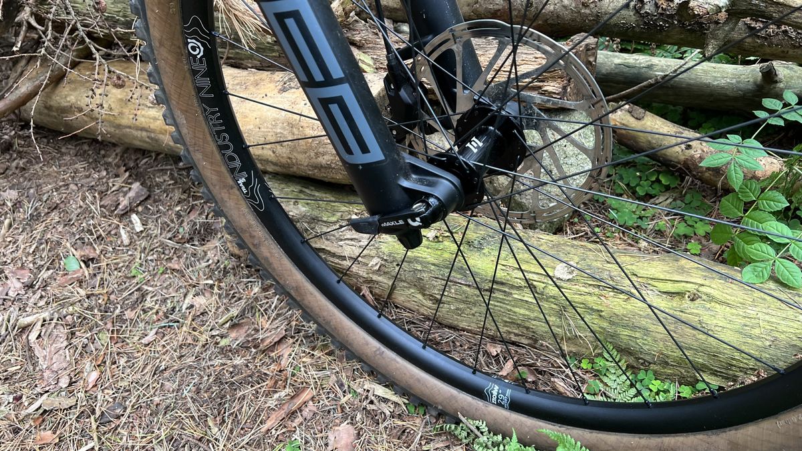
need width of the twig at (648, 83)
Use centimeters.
0.8 cm

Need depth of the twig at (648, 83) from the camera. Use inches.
29.4 in

